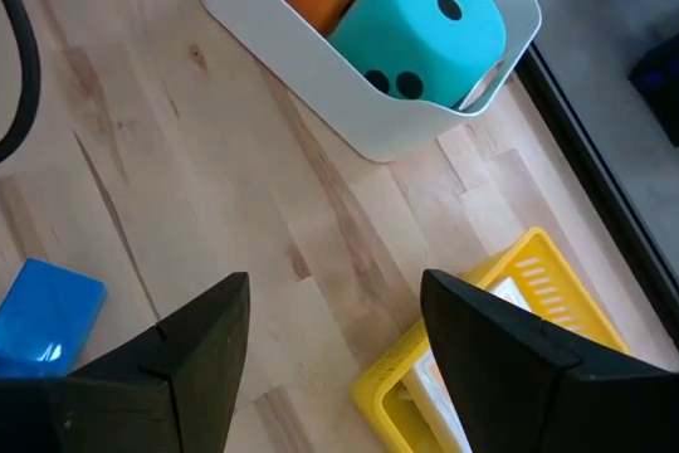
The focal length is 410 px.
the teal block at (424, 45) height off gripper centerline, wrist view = up by 6.8 centimeters
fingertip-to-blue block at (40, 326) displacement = left by 11.6 centimeters, down by 3.8 centimeters, forward by 4.0 centimeters
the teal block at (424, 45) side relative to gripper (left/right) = right
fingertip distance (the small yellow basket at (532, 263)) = 19.4 centimeters
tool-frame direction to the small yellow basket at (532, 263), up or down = down
